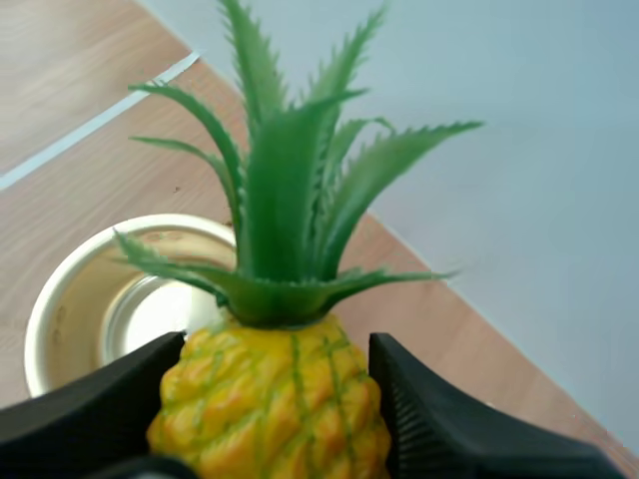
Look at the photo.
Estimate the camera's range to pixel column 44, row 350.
Roughly 24.7 cm.

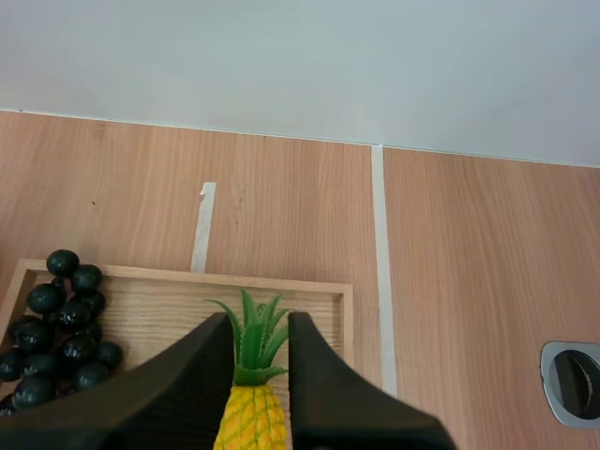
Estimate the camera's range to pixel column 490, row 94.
Roughly 30.6 cm.

